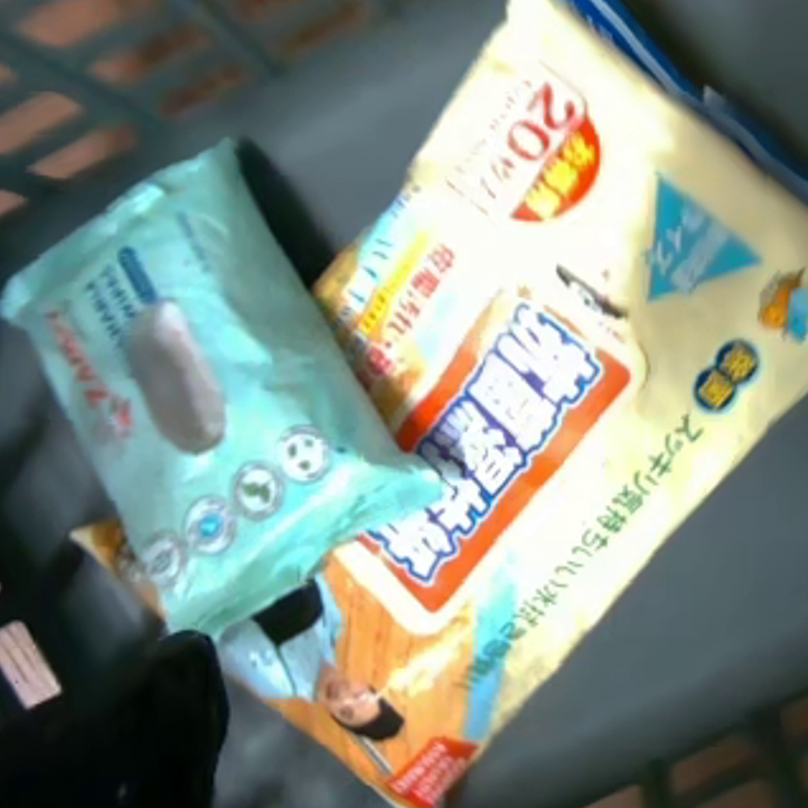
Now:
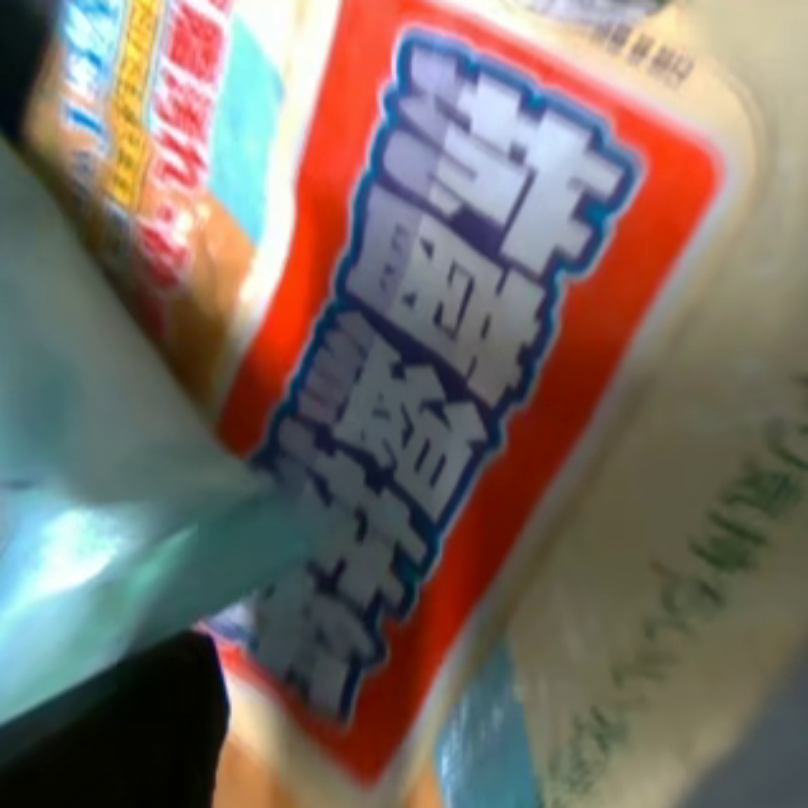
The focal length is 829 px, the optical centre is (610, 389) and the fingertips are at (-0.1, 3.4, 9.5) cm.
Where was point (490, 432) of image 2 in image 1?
[523, 461]
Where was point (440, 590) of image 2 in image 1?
[488, 525]
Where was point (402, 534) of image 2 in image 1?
[474, 499]
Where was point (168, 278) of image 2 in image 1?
[380, 370]
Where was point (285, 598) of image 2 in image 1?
[410, 523]
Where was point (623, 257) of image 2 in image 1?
[589, 402]
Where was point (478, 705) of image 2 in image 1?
[495, 577]
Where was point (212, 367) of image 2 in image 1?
[393, 413]
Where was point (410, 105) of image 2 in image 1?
[515, 327]
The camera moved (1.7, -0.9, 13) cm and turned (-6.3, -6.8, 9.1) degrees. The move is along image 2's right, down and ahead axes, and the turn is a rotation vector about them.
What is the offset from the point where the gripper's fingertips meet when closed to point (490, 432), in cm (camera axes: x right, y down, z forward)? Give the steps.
Match in image 1: (523, 461)
Lens distortion: small
With the camera's turn undone = (523, 461) rotated by (6.3, 6.8, -9.1) degrees = (627, 375)
Disparity in x = 627 - 490 = 137 px
Pixels from centre = 627 - 610 = 17 px
Depth = (focal length * move right - pixels from centre * move ahead) / disparity = (829 * 1.7 - 17 * 13) / 137 = (1409.3 - 221) / 137 = 1188.3 / 137 = 8.7 cm
Right of the camera = (x - centre x) * depth / focal length = (490 - 610) * 8.7 / 829 = -1.3 cm
Down from the camera = (y - centre y) * depth / focal length = (432 - 389) * 8.7 / 829 = 0.5 cm
Offset = (right, down, depth) - fingertips = (-1.3, 0.5, 8.7) - (-0.1, 3.4, 9.5) = (-1.2, -2.9, -0.8) cm
Would closing now pinch that exact spot? no
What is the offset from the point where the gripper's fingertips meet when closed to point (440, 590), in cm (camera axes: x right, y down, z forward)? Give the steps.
Match in image 1: (488, 525)
Lens distortion: small
With the camera's turn undone = (488, 525) rotated by (6.3, 6.8, -9.1) degrees = (603, 442)
Disparity in x = 603 - 440 = 163 px
Pixels from centre = 603 - 610 = -7 px
Depth = (focal length * move right - pixels from centre * move ahead) / disparity = (829 * 1.7 - (-7) * 13) / 163 = (1409.3 - (-91)) / 163 = 1500.3 / 163 = 9.2 cm
Right of the camera = (x - centre x) * depth / focal length = (440 - 610) * 9.2 / 829 = -1.9 cm
Down from the camera = (y - centre y) * depth / focal length = (590 - 389) * 9.2 / 829 = 2.2 cm
Offset = (right, down, depth) - fingertips = (-1.9, 2.2, 9.2) - (-0.1, 3.4, 9.5) = (-1.8, -1.2, -0.3) cm
Would closing now pinch that exact spot? maybe
